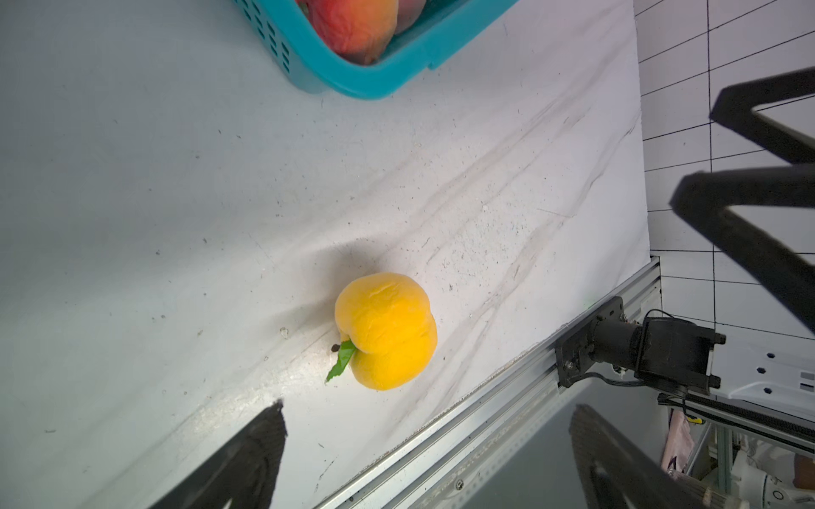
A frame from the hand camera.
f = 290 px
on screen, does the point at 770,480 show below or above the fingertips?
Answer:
below
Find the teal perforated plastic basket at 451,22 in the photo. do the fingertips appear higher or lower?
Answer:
lower
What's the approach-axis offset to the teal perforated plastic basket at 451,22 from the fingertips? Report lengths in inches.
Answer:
5.1
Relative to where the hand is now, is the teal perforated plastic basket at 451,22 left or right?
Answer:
right
